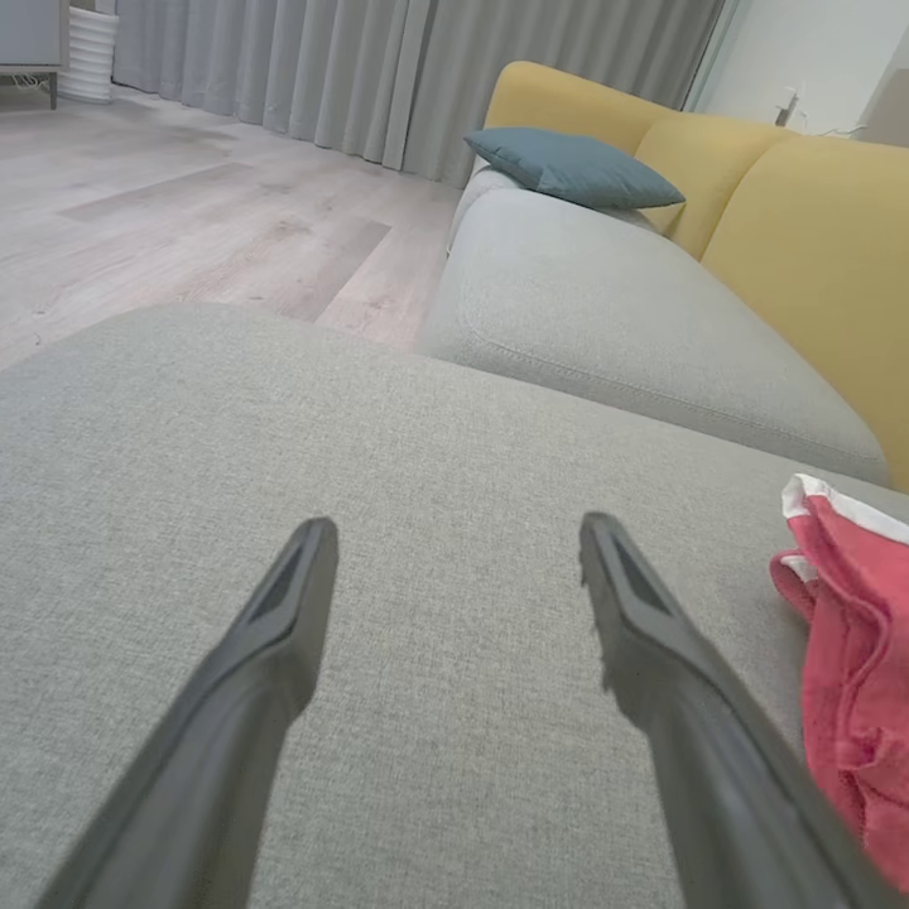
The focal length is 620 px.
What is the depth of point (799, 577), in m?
0.279
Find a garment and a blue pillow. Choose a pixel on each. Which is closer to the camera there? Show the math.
Garment: at (908, 658), depth: about 22.8 cm
Blue pillow: at (573, 168), depth: about 160.9 cm
Compare the depths: 22.8 < 160.9
Closer: garment
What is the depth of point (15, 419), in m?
0.298
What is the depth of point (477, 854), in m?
0.185
